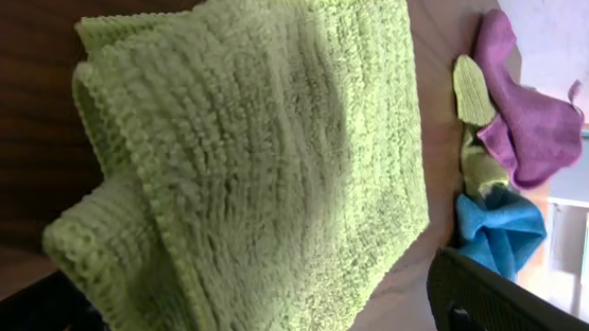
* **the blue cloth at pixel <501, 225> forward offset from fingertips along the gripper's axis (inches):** 9.6
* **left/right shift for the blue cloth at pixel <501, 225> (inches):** right by 10.4
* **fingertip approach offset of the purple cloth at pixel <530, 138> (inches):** 9.7
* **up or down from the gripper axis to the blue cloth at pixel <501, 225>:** down
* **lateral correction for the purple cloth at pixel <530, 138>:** right
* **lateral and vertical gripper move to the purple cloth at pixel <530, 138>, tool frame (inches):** right by 10.3, down by 3.1
